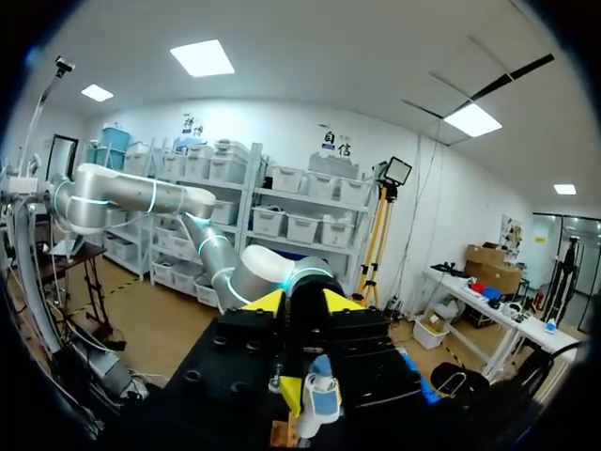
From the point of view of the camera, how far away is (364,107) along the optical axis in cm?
211.7

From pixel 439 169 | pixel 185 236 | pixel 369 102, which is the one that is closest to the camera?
pixel 185 236

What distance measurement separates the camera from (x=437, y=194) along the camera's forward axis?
237.6 cm

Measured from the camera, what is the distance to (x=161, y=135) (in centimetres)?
223.2

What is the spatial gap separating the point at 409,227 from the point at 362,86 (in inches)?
72.20

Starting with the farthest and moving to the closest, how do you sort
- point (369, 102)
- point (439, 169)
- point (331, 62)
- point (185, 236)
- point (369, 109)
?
1. point (439, 169)
2. point (369, 109)
3. point (369, 102)
4. point (185, 236)
5. point (331, 62)

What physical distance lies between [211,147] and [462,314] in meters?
4.231

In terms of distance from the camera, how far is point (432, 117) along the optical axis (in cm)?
181.3

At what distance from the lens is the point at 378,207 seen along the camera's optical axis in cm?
183.6

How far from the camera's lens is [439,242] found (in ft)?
7.927

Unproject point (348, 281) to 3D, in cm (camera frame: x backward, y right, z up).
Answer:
(-210.4, 49.6, -68.7)

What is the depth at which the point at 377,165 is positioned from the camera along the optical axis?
181.0cm

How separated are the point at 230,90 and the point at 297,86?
921mm

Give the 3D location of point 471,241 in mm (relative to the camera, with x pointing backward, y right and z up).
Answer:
(-2438, 2820, -373)

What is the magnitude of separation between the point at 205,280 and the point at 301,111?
232.6cm

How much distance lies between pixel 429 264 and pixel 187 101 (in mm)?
4374

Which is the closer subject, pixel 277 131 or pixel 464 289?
pixel 464 289

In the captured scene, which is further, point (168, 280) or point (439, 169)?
point (439, 169)

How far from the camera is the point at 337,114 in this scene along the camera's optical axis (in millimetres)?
2287

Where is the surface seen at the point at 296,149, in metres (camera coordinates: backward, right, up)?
(-2.309, -0.100, 0.850)

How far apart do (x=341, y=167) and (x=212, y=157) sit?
1474 mm

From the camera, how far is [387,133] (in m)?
2.313

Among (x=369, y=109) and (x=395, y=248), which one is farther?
(x=395, y=248)
